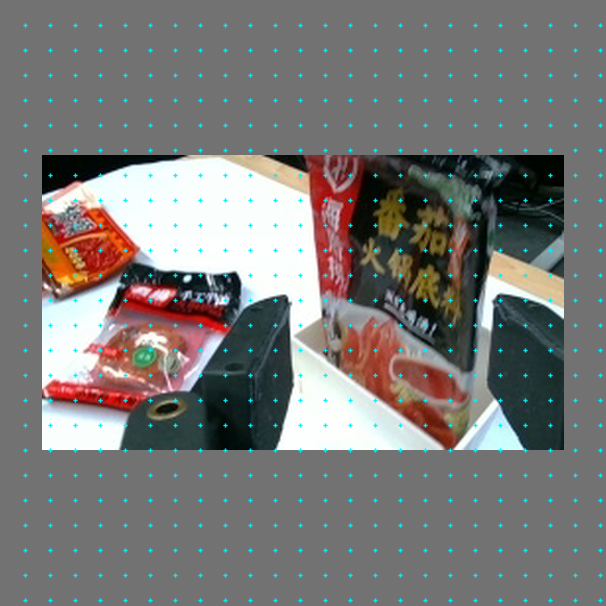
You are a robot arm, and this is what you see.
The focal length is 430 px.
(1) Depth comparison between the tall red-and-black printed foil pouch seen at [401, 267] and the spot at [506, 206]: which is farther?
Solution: It's the spot at [506, 206].
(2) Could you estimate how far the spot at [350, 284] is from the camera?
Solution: The camera is 25.5 cm from the spot at [350, 284].
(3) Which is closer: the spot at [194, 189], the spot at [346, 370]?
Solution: That's the spot at [346, 370].
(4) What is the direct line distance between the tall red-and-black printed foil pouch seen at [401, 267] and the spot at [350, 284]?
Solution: The distance is about 4.7 cm.
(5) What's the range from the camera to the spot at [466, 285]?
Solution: About 16.8 cm.
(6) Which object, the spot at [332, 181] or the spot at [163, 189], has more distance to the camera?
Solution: That would be the spot at [163, 189].
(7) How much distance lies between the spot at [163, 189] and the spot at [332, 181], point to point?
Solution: I'd say 41.3 cm.
